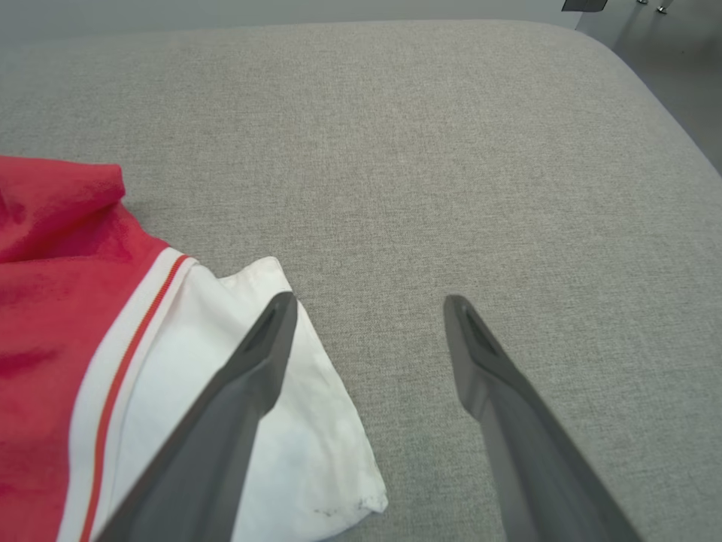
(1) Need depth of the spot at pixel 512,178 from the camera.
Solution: The camera is 23 cm from the spot at pixel 512,178.
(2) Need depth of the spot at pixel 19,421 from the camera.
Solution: The camera is 14 cm from the spot at pixel 19,421.
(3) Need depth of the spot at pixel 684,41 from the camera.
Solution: The camera is 108 cm from the spot at pixel 684,41.
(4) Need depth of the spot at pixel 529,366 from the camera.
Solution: The camera is 18 cm from the spot at pixel 529,366.
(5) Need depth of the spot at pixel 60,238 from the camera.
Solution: The camera is 17 cm from the spot at pixel 60,238.
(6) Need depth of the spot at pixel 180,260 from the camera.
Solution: The camera is 17 cm from the spot at pixel 180,260.
